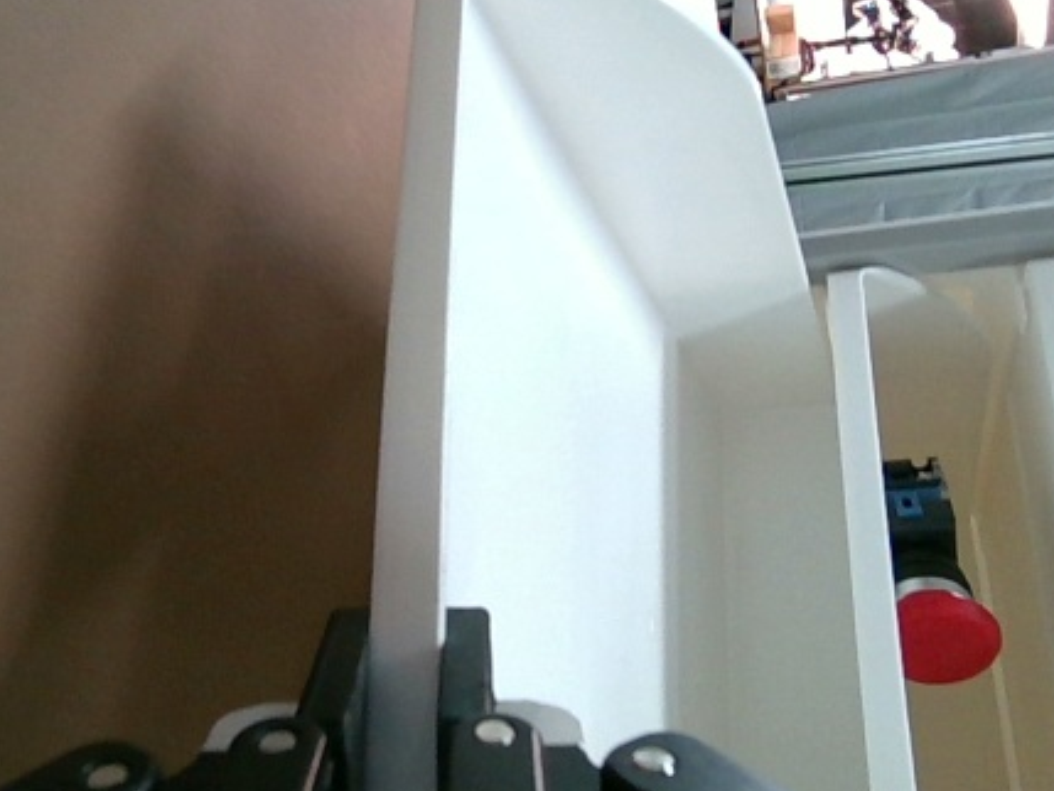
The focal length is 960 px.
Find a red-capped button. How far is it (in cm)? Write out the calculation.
Location: (949, 637)
Edges: (900, 639), (998, 630)
Span in pixels = √((998 − 900)² + (639 − 630)²) = 98 px
Real span ≈ 3.0 cm
Depth = focal length × real span ÷ span in pixels = 960 × 3.0 ÷ 98 = 29.4 cm
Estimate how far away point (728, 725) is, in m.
0.318
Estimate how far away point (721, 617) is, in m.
0.344
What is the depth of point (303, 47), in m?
0.294
